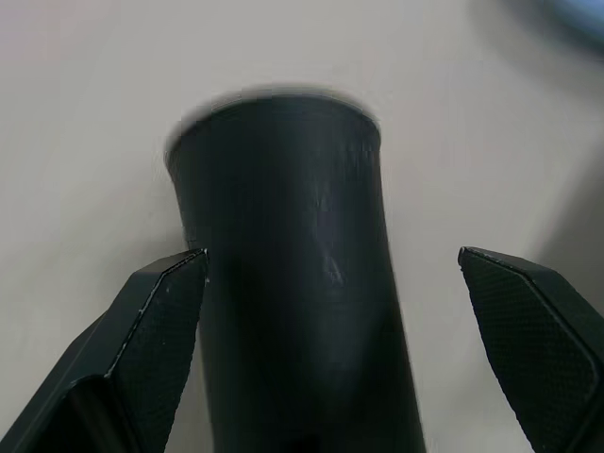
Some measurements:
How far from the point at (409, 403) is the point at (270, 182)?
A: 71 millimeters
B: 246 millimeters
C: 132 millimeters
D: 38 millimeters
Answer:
A
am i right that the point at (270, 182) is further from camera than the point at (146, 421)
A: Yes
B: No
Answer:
A
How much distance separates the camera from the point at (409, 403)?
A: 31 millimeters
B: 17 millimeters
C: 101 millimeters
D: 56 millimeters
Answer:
C
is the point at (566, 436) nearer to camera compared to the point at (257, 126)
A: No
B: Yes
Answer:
B
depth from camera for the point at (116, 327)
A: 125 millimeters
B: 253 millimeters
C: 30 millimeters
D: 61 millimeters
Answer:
D
